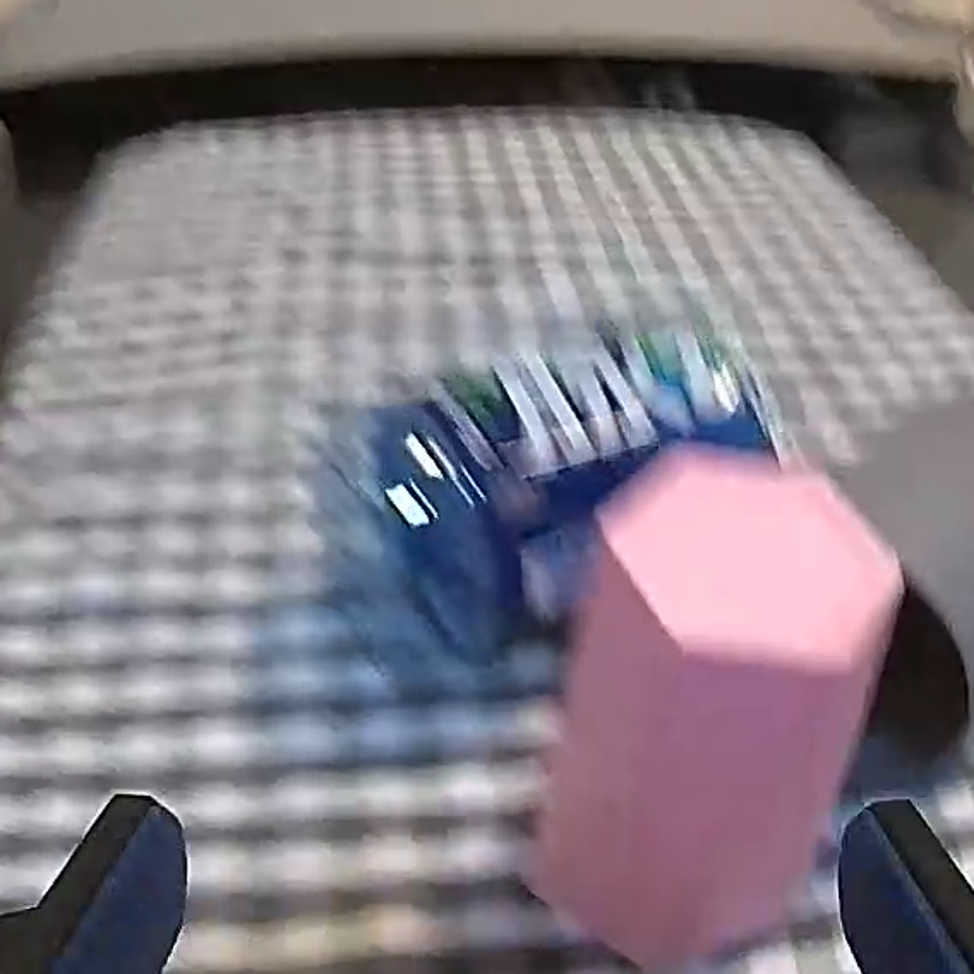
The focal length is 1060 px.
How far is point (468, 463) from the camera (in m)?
0.236
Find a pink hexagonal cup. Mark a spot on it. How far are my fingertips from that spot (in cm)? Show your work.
Where the fingertips would meet: pixel (505, 811), depth ≈ 13.1 cm
Pink hexagonal cup: pixel (734, 619), depth ≈ 16.5 cm
Ahead = object depth - fingertip depth = 16.5 - 13.1 = 3.4 cm
Right of the fingertips ≈ 3.6 cm
Down from the fingertips ≈ -2.2 cm
Distance = √(ahead² + right² + down²) = √(3.4² + 3.6² + (-2.2)²) = 5.4 cm
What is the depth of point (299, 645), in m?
0.277
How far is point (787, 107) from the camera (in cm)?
194.6
